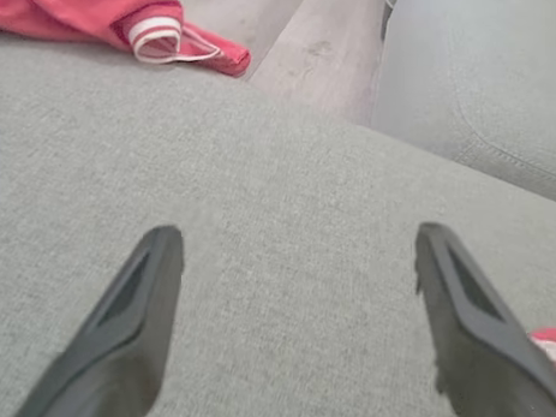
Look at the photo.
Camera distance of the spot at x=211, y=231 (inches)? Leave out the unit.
11.2

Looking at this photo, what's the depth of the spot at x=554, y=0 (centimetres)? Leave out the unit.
120.3

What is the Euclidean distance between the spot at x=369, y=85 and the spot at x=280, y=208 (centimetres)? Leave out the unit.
124.3

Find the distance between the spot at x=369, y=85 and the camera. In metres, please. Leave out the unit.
1.494

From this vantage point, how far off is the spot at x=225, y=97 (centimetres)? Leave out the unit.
41.4

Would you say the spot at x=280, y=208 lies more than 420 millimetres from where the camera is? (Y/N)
N

